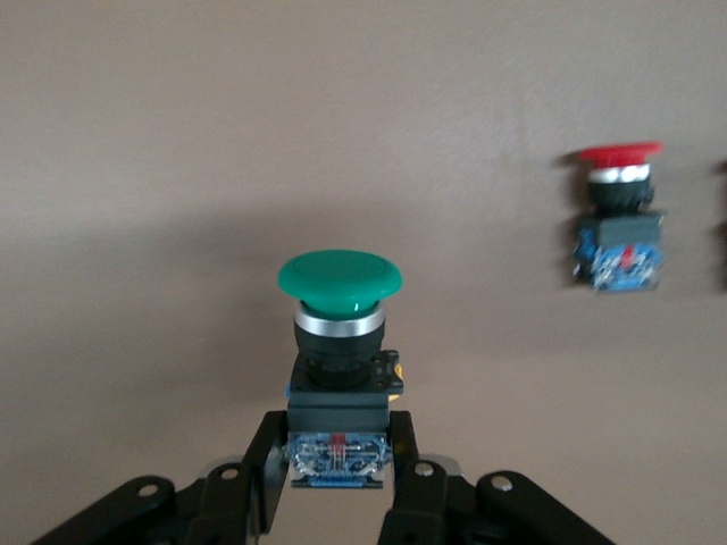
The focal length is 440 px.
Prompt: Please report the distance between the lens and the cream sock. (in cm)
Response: This photo doesn't show any cream sock.

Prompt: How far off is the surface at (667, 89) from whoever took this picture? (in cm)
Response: The depth is 24.1 centimetres.

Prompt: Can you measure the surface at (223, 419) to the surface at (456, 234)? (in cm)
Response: Estimated: 19.1 centimetres.

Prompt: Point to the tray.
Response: I'd need a view that shows the tray, and this one doesn't.

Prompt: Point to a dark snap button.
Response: I don't see any dark snap button in this image.

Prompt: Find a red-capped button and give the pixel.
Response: (619, 216)

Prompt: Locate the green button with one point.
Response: (340, 330)

